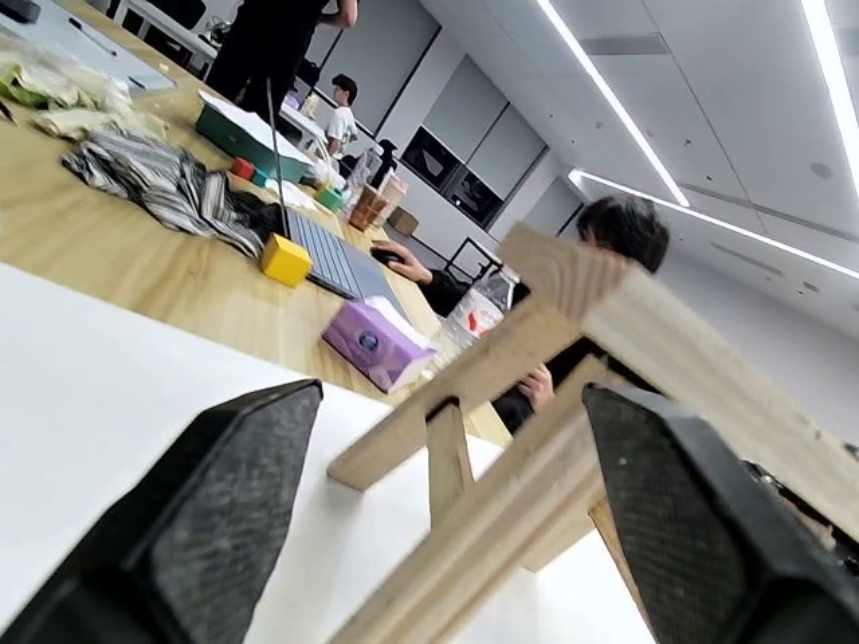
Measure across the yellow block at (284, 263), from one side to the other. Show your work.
Actual span: about 5.6 cm
Opposite edges: (277, 279), (295, 243)
Apparent span = sqrt((295 - 277)^2 + (279 - 243)^2) = 40 px
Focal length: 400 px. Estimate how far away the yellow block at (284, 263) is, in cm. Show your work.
Distance = focal length * actual span / apparent span = 400 * 5.6 / 40 = 56.0 cm
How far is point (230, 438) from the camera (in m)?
0.063
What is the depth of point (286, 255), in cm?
54.7
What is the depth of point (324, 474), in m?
0.329
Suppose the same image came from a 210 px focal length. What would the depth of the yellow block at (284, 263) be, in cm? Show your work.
Distance = focal length * actual span / apparent span = 210 * 5.6 / 40 = 29.4 cm
